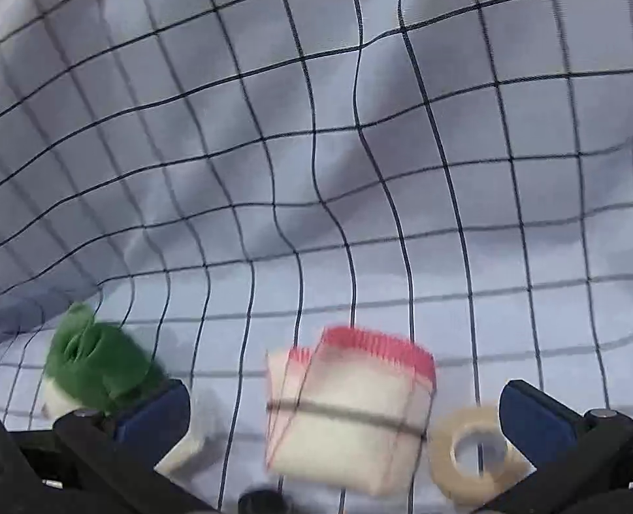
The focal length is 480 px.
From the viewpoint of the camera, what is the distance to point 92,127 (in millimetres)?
242

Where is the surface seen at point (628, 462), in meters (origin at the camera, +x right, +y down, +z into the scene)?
(0.058, 0.038, 0.072)

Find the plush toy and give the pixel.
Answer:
(96, 364)

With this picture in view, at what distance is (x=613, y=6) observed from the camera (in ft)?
0.468

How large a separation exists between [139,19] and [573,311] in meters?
0.263

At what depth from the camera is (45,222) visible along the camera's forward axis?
27.3 centimetres

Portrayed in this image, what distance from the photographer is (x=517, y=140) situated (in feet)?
0.633

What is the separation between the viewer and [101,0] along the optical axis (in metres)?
0.197

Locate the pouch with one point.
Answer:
(351, 417)

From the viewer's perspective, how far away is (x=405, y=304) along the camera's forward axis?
0.269 m

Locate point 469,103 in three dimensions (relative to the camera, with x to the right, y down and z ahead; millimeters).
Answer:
(62, -64, 188)

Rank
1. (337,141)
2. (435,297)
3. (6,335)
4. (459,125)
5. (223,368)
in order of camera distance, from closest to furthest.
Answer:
(459,125) < (337,141) < (435,297) < (223,368) < (6,335)

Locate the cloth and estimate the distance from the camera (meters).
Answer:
(534, 129), 0.187 meters

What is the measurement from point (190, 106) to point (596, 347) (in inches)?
9.52

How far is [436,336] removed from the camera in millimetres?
256

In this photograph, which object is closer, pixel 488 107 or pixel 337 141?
pixel 488 107

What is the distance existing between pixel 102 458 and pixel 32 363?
1.096ft

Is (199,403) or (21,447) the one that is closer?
(21,447)

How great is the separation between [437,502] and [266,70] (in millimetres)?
218

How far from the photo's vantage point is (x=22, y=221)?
0.266 m

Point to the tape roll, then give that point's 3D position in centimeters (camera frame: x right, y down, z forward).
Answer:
[478, 452], at (7.8, 9.6, 21.5)
